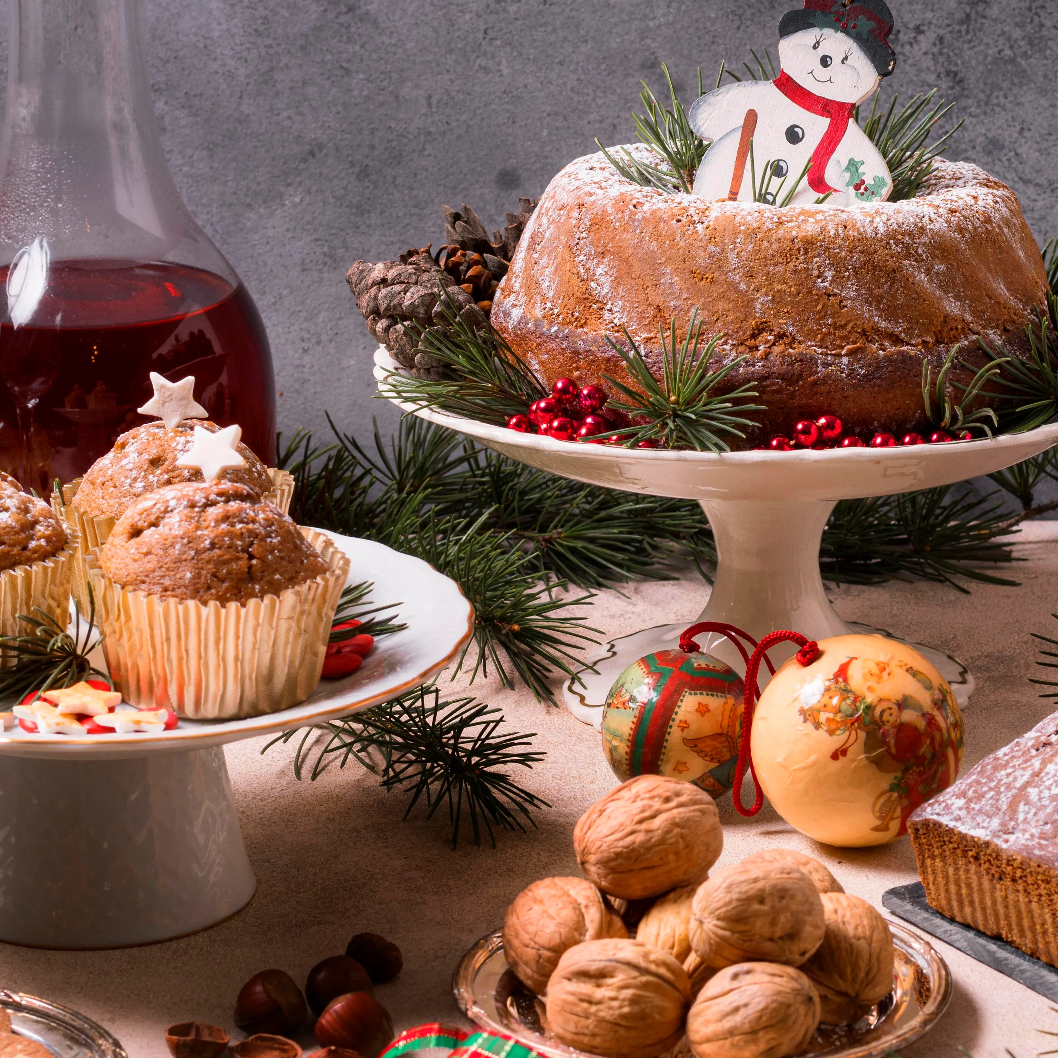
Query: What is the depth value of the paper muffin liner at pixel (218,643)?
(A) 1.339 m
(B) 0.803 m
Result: (B)
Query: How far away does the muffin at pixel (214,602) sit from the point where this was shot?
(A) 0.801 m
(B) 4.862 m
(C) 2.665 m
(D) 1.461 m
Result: (A)
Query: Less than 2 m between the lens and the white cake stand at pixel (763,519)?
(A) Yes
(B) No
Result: (A)
